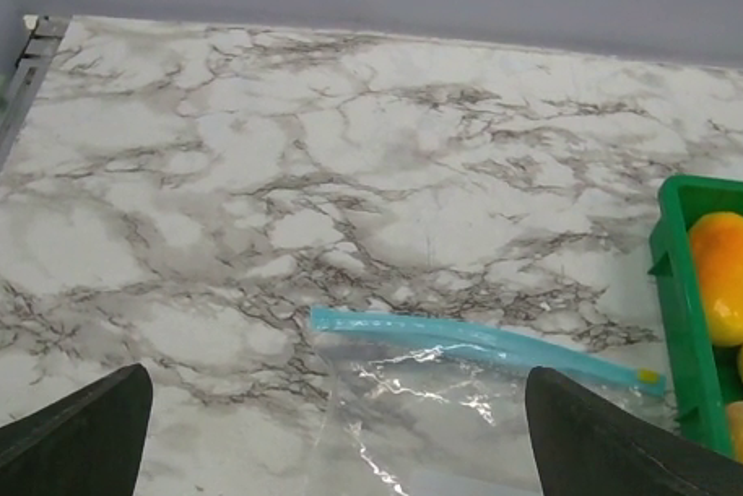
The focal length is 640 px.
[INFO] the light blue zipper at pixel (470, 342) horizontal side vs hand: right
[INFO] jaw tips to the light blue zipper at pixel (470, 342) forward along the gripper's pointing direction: 170 millimeters
